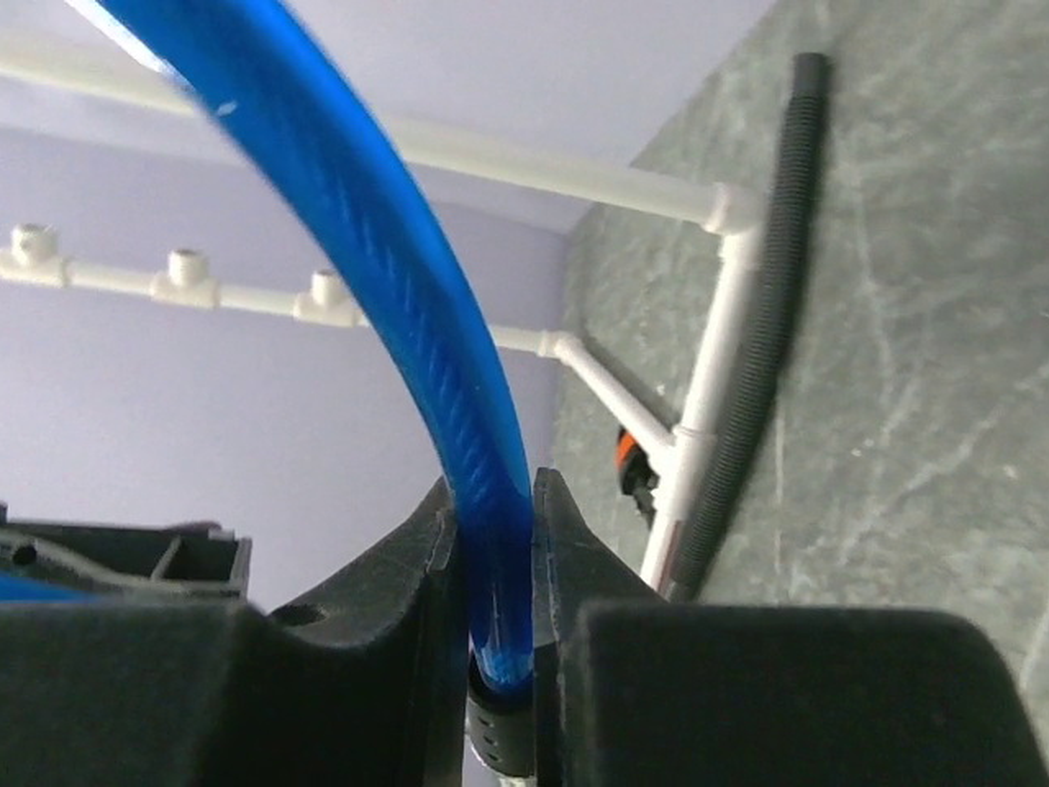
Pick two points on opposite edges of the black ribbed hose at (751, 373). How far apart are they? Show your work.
Physical size ≈ 36.4 cm
Opposite edges: (701, 585), (828, 59)
Apparent size = √((828 - 701)² + (585 - 59)²) = 541 px
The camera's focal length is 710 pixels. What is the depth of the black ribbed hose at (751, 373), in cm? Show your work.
Depth = focal length · physical size / apparent size = 710 · 36.4 / 541 = 47.8 cm
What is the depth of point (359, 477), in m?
0.883
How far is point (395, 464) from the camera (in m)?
0.897
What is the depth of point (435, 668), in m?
0.082
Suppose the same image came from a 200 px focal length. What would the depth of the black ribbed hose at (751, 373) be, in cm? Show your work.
Depth = focal length · physical size / apparent size = 200 · 36.4 / 541 = 13.5 cm
